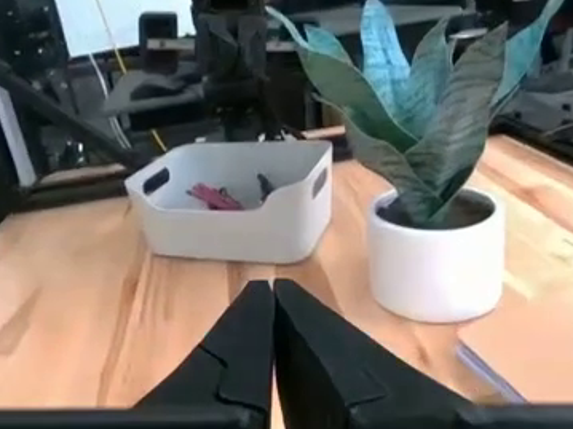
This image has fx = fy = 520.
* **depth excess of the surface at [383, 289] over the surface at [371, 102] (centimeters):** 7
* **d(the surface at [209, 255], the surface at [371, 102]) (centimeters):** 24
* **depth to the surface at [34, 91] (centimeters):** 66
